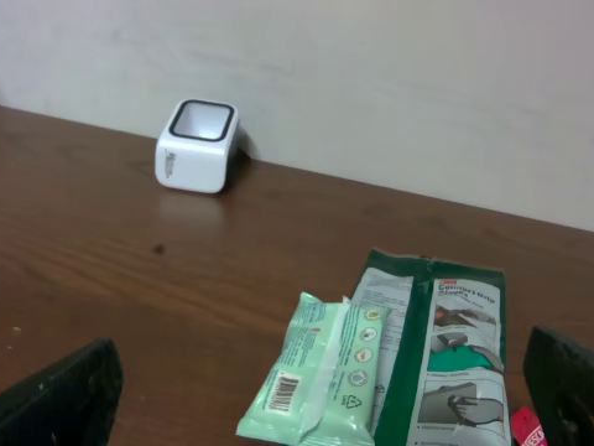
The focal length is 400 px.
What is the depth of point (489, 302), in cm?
35.3
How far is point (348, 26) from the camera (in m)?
0.52
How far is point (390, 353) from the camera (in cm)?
29.6
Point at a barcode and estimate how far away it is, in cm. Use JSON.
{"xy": [286, 384], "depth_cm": 26.4}
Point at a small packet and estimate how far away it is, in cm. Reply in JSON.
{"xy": [311, 408], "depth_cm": 24.7}
